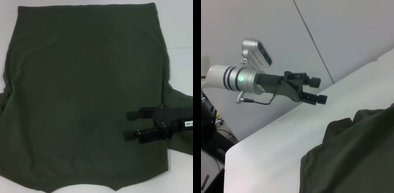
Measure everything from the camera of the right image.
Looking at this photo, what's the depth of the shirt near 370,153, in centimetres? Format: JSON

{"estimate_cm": 43.9}

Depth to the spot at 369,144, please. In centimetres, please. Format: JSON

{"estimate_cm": 45.8}

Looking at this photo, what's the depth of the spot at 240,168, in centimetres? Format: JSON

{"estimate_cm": 64.4}

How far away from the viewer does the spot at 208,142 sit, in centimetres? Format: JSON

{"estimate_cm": 183.7}

